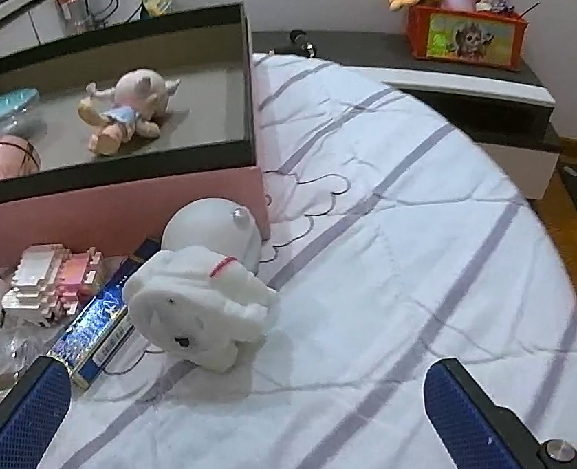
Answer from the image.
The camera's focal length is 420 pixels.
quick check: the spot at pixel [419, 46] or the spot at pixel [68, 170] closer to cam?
The spot at pixel [68, 170].
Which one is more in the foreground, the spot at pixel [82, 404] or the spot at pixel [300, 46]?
The spot at pixel [82, 404].
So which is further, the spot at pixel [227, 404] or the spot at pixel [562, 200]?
The spot at pixel [562, 200].
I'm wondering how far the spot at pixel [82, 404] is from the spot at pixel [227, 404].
0.064 m.
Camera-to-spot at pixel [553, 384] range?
0.147 m.
